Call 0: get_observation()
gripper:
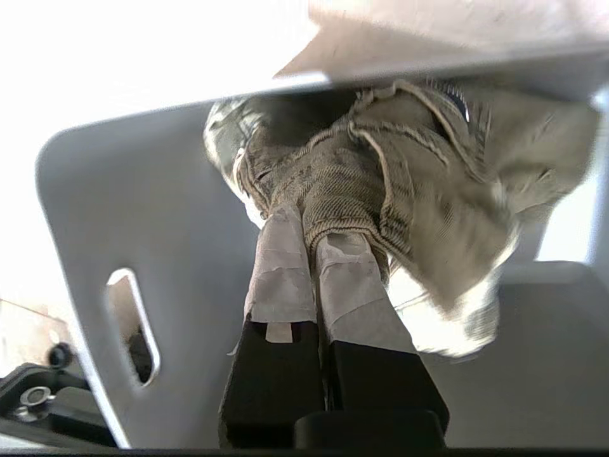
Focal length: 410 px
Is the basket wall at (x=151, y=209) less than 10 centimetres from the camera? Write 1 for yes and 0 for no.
0
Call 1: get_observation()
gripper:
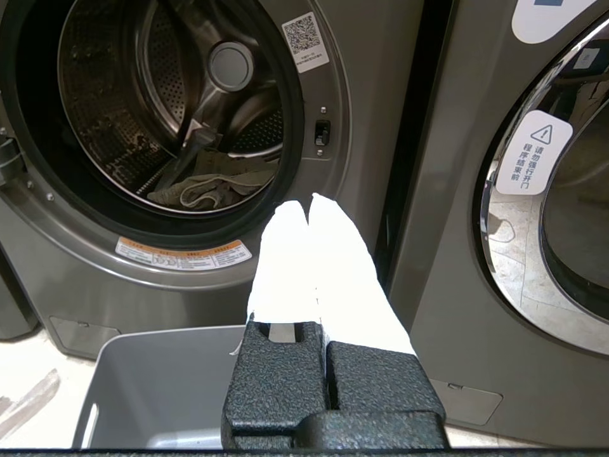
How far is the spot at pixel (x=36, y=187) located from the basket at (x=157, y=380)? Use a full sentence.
The basket at (x=157, y=380) lies at a distance from the spot at pixel (x=36, y=187) of about 39.1 centimetres.
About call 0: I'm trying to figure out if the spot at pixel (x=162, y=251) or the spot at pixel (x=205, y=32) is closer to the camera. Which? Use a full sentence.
Of the spot at pixel (x=162, y=251) and the spot at pixel (x=205, y=32), the lower depth value goes to the spot at pixel (x=162, y=251).
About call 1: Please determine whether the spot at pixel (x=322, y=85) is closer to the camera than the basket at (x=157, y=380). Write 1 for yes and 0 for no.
1
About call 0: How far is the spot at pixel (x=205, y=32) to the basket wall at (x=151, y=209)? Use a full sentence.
The vector from the spot at pixel (x=205, y=32) to the basket wall at (x=151, y=209) has a length of 26.3 centimetres.
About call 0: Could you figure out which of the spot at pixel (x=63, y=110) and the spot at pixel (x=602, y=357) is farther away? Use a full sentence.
Between the spot at pixel (x=63, y=110) and the spot at pixel (x=602, y=357), the more distant from the lens is the spot at pixel (x=63, y=110).
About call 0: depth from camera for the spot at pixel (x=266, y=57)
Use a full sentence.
From where the picture was taken, the spot at pixel (x=266, y=57) is about 42.9 centimetres away.
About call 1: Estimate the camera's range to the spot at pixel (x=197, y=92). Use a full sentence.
The range from the camera to the spot at pixel (x=197, y=92) is 107.3 centimetres.
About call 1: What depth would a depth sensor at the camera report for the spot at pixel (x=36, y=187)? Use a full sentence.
The image puts the spot at pixel (x=36, y=187) at a depth of 66.5 centimetres.
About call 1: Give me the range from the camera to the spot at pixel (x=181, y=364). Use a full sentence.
The image puts the spot at pixel (x=181, y=364) at a depth of 67.7 centimetres.
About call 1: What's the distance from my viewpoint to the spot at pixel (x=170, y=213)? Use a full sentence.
From where the picture was taken, the spot at pixel (x=170, y=213) is about 77.2 centimetres away.
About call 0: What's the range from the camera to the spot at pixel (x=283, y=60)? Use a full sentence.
The image puts the spot at pixel (x=283, y=60) at a depth of 42.8 centimetres.
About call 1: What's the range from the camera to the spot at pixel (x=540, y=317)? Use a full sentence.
The distance from the camera to the spot at pixel (x=540, y=317) is 62.4 centimetres.
